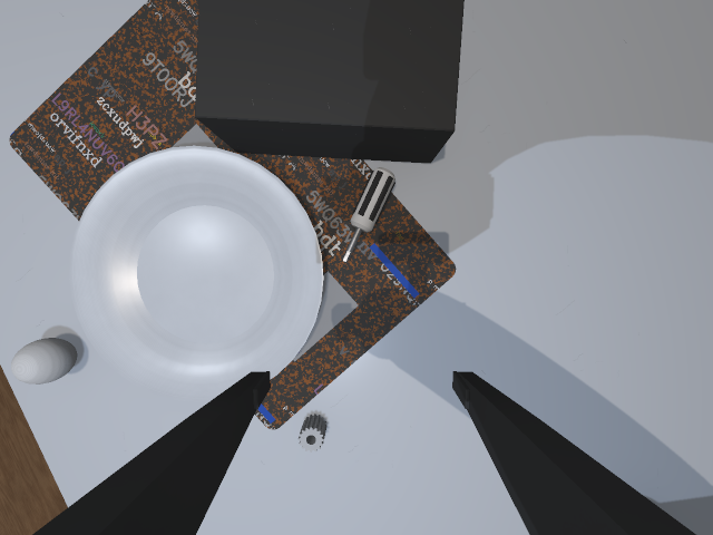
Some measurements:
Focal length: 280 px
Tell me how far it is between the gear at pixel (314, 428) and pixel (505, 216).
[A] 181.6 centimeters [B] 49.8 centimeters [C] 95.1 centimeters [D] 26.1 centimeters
D
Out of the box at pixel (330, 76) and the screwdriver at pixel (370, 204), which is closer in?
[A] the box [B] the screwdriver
A
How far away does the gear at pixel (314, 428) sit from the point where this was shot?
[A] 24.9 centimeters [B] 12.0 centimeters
A
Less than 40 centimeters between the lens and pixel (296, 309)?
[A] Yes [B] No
A
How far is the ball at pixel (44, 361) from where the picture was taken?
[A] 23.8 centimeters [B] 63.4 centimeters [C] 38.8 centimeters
A
